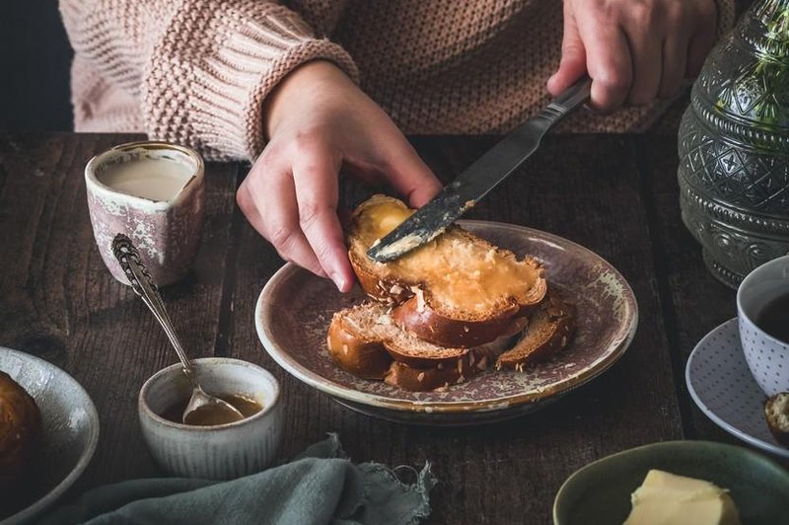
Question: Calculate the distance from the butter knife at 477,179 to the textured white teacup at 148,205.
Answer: Approximately 19.4 centimetres

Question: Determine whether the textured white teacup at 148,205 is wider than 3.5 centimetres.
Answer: Yes

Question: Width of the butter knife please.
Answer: Approximately 1.8 centimetres

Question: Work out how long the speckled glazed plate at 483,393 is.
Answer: Approximately 20.5 centimetres

